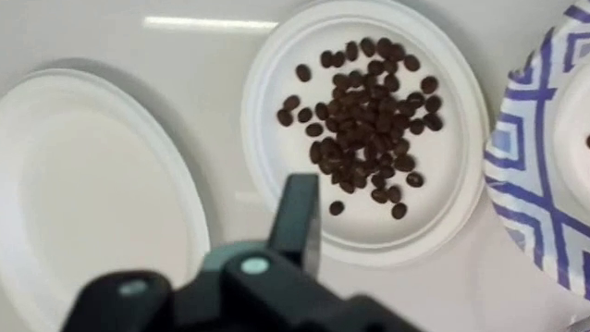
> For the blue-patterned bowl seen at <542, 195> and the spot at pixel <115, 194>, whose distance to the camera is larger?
The spot at pixel <115, 194>.
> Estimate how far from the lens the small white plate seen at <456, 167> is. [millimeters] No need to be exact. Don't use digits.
Three hundred fifty-one millimetres.
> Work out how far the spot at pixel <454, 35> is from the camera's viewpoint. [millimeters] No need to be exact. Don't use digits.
Three hundred forty millimetres.
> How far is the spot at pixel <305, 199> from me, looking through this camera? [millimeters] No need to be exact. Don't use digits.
One hundred forty-four millimetres.
